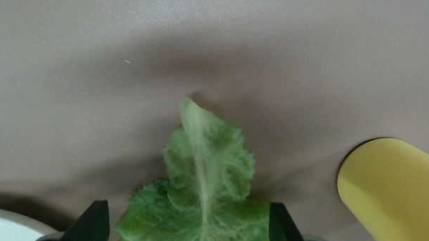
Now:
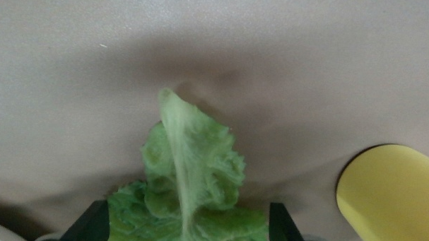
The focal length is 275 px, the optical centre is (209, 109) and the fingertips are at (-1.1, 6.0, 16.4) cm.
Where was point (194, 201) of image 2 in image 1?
[212, 194]
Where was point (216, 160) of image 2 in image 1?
[230, 158]
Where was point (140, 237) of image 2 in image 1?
[164, 228]
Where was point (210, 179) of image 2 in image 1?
[225, 174]
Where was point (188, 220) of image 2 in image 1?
[207, 211]
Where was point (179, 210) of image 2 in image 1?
[198, 202]
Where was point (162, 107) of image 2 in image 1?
[183, 114]
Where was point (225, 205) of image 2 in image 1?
[238, 197]
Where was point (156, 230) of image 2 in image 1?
[178, 221]
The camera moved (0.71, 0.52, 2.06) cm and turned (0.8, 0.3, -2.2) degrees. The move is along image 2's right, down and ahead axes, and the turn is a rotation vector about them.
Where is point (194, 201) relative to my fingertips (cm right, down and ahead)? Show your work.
Match in image 1: (212, 194)
Lens distortion: small
Without the rotation = (212, 194) rotated by (-0.8, -0.3, 2.2) degrees = (207, 198)
Parallax in x = 207 - 194 = 13 px
Pixels from centre = 207 - 209 = -2 px
Depth = (focal length * move right - pixels from centre * move ahead) / parallax = (275 * 0.71 - (-2) * 2.06) / 13 = (195.25 - (-4.12)) / 13 = 199.37 / 13 = 15.3 cm
Right of the camera = (x - centre x) * depth / focal length = (194 - 209) * 15.3 / 275 = -0.8 cm
Down from the camera = (y - centre y) * depth / focal length = (201 - 109) * 15.3 / 275 = 5.1 cm
From the fingertips = (right, down, depth) - fingertips = (-0.8, 5.1, 15.3) - (-1.1, 6.0, 16.4) = (0.3, -0.9, -1.1) cm
Between the fingers? yes
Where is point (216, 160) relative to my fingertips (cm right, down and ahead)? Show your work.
Match in image 1: (230, 158)
Lens distortion: small
Without the rotation = (230, 158) rotated by (-0.8, -0.3, 2.2) degrees = (227, 163)
Parallax in x = 227 - 216 = 11 px
Pixels from centre = 227 - 209 = 18 px
Depth = (focal length * move right - pixels from centre * move ahead) / parallax = (275 * 0.71 - 18 * 2.06) / 11 = (195.25 - 37.08) / 11 = 158.17 / 11 = 14.4 cm
Right of the camera = (x - centre x) * depth / focal length = (216 - 209) * 14.4 / 275 = 0.4 cm
Down from the camera = (y - centre y) * depth / focal length = (160 - 109) * 14.4 / 275 = 2.7 cm
From the fingertips = (right, down, depth) - fingertips = (0.4, 2.7, 14.4) - (-1.1, 6.0, 16.4) = (1.5, -3.3, -2.0) cm
Between the fingers? no
